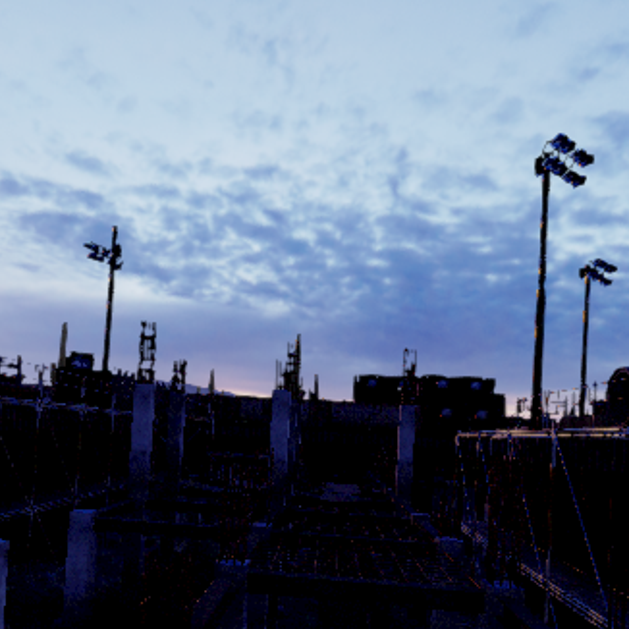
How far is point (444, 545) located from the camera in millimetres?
15594

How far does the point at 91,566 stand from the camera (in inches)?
626

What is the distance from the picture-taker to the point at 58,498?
79.6ft

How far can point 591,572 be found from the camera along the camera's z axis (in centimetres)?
1718

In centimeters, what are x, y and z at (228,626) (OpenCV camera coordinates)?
(-159, 587, 1063)

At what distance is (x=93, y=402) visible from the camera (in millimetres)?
39254

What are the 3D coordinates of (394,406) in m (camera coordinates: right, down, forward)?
(6.70, 8.36, 52.98)

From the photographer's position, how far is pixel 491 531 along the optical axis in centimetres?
1127

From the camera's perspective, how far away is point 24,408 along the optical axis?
78.4 feet

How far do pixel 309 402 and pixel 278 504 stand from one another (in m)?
32.5

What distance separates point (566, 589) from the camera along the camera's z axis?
15168 millimetres

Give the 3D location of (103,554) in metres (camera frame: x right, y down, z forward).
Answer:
(-9.68, 11.14, 26.13)

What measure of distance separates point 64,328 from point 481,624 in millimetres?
60428

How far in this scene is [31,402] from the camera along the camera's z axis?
71.5 ft
